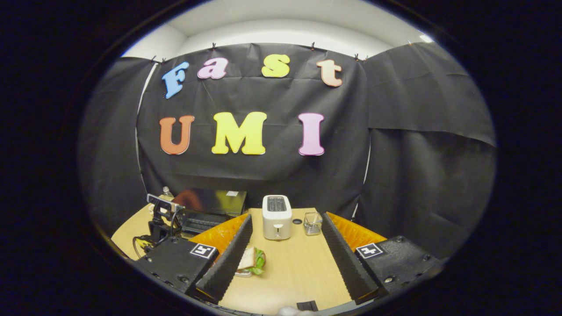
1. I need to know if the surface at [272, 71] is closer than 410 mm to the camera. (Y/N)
N
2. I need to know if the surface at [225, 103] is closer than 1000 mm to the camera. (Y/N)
Y
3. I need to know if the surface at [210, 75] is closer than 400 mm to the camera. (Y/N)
N
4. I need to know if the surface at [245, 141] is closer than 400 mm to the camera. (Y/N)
N
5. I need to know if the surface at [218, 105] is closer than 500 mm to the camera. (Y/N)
N
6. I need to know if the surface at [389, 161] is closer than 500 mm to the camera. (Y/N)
N
